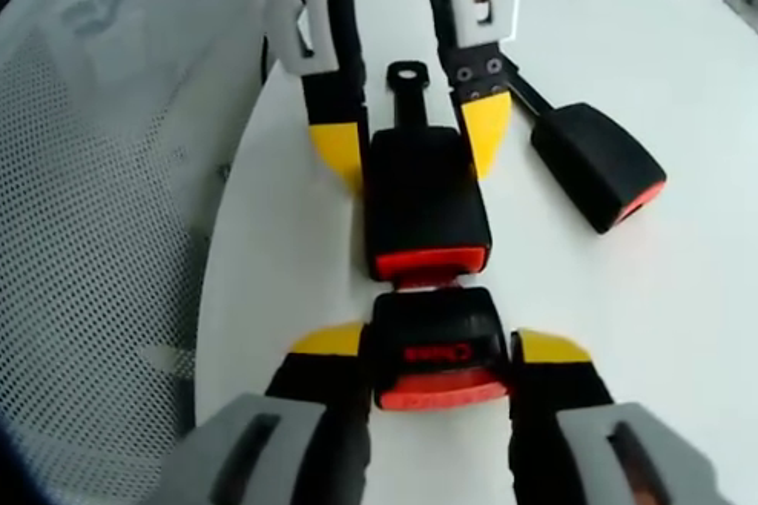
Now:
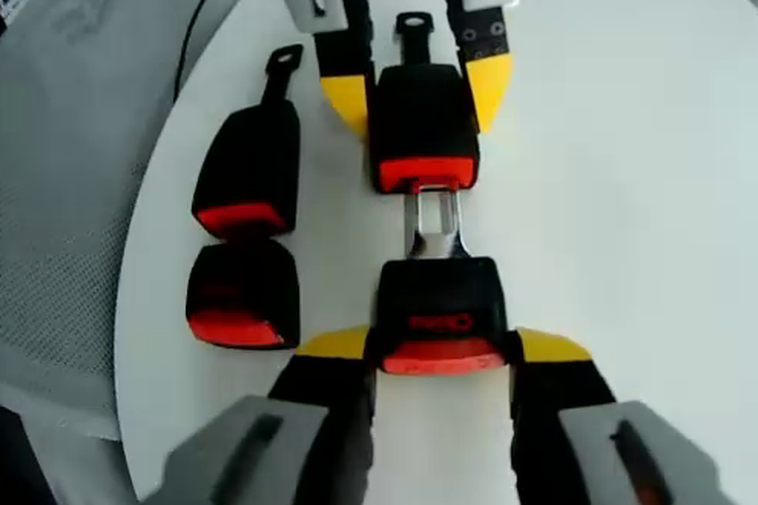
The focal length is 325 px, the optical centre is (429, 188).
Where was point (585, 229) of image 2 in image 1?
[696, 255]
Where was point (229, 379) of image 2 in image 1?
[406, 446]
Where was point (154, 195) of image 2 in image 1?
[243, 224]
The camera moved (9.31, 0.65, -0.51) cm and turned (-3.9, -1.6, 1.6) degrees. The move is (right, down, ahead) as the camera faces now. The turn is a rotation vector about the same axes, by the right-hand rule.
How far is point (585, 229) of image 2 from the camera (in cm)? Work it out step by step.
Same point in image 1: (696, 255)
Lens distortion: too large to triangulate
Depth by eye ≈ 15.3 cm
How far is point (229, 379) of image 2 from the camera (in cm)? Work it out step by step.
Same point in image 1: (406, 446)
Lens distortion: too large to triangulate
Depth by eye ≈ 11.5 cm
